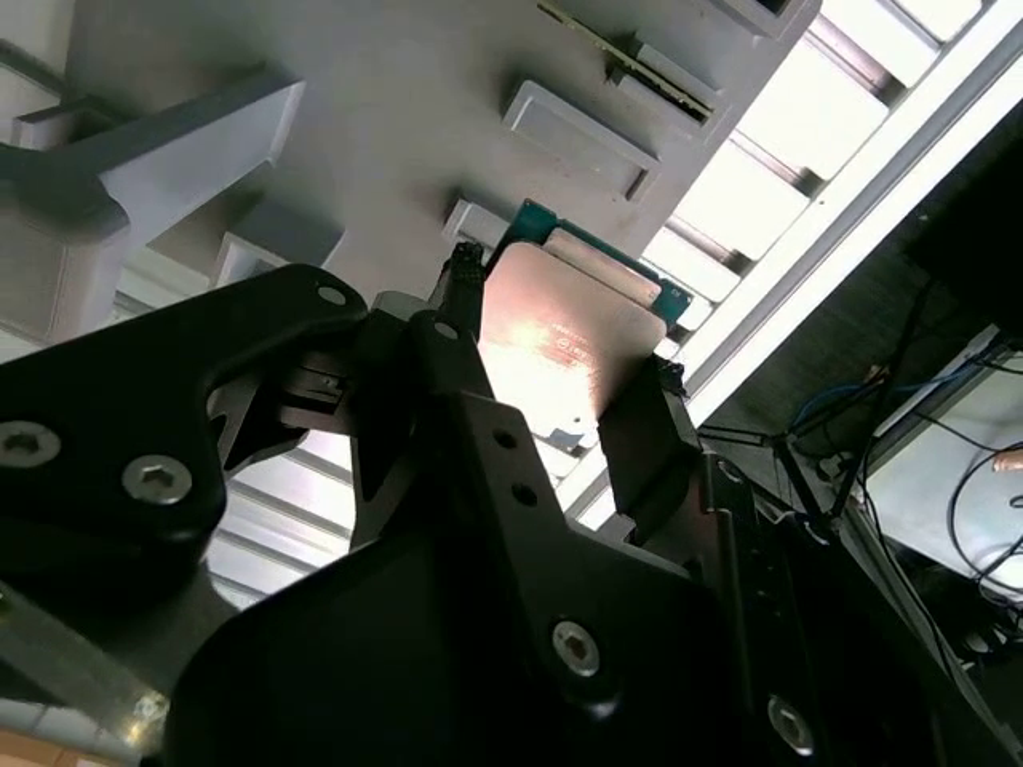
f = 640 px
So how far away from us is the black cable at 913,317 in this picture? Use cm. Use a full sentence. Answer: The z-distance from the camera to the black cable at 913,317 is 116.8 centimetres.
